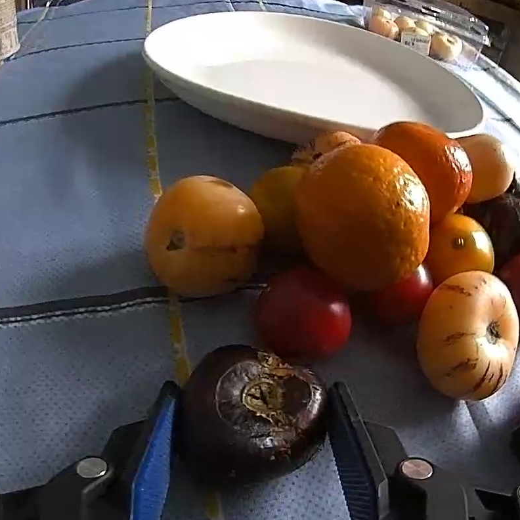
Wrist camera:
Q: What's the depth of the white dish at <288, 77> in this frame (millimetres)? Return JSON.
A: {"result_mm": 288}
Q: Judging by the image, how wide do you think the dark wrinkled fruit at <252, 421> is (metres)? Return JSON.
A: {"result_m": 0.041}
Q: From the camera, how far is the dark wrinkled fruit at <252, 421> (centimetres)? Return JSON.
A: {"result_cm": 10.5}
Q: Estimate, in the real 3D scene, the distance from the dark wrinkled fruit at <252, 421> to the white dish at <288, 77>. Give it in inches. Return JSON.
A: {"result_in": 10.8}
